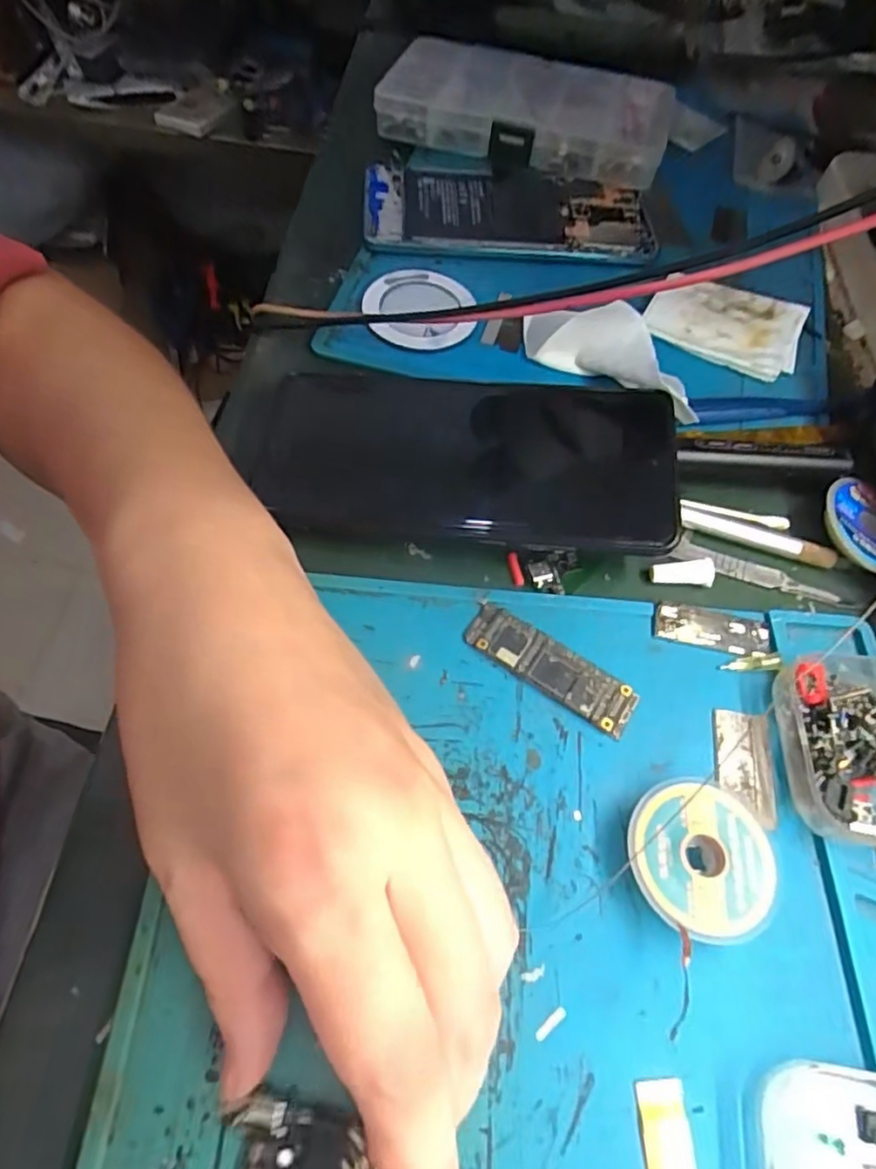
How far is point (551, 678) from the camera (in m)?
0.224
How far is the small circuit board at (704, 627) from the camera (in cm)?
23.9
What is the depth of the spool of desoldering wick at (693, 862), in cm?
19.4
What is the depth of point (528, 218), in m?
0.355
